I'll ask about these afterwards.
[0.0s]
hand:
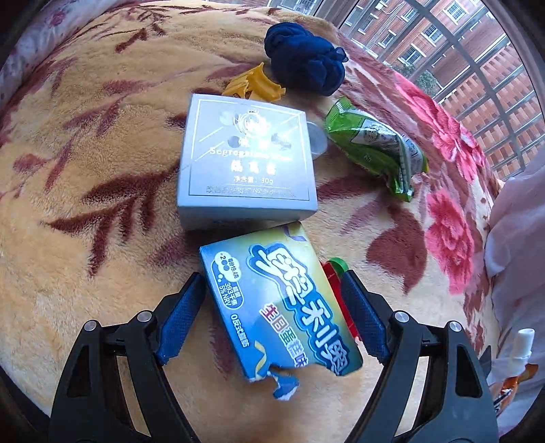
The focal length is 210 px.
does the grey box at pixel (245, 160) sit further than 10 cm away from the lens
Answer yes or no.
No

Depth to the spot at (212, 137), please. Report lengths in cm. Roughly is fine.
8 cm

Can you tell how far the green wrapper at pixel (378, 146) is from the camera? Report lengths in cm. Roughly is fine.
16 cm

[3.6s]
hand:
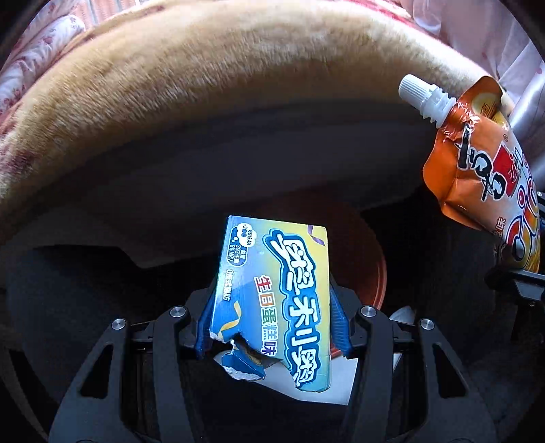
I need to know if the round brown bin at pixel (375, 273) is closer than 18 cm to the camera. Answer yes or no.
No

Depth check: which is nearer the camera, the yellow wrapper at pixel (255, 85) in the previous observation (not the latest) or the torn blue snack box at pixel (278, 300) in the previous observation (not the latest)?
The torn blue snack box

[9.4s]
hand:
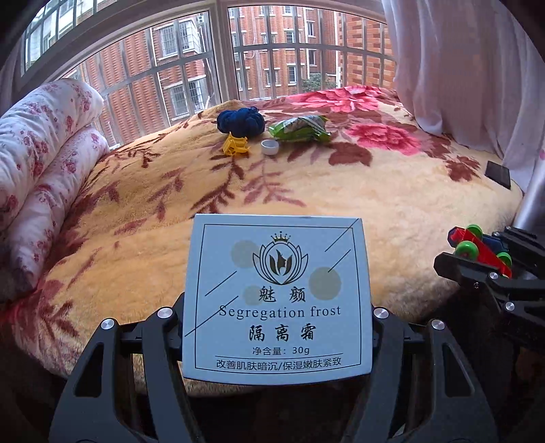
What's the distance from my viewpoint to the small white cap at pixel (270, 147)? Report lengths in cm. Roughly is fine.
35 cm

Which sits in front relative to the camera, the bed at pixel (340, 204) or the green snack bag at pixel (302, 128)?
The bed

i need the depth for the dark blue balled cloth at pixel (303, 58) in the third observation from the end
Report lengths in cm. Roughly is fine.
15 cm

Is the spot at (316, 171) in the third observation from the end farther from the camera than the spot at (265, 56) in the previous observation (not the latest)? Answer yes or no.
Yes

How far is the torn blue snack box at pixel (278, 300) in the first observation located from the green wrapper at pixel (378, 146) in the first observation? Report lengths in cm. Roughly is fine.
15 cm

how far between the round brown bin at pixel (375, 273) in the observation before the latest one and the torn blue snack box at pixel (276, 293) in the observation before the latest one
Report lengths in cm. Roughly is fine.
26 cm

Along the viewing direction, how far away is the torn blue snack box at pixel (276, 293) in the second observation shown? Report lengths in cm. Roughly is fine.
8 cm

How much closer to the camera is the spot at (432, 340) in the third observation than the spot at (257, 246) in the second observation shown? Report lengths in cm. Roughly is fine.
4 cm

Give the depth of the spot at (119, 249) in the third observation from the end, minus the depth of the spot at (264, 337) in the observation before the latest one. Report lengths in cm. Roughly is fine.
3 cm

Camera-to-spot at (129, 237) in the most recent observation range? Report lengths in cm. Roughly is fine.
22 cm

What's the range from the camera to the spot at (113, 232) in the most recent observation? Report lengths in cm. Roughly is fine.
25 cm

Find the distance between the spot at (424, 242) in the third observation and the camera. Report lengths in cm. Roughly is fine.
18 cm

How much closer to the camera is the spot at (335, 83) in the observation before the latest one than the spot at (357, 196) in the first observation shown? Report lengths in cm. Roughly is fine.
8 cm

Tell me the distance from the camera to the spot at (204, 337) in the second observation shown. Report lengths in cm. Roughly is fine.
7 cm

